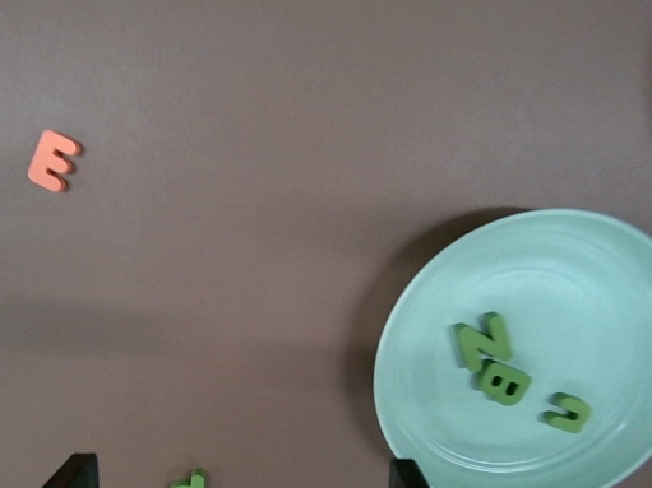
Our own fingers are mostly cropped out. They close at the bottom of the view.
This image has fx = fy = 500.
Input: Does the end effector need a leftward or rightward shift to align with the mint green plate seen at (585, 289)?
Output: Right
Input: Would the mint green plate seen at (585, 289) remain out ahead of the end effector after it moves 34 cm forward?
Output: No
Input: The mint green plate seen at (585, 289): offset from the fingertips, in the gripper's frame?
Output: Right by 20.5 cm / up by 5.2 cm / forward by 15.1 cm
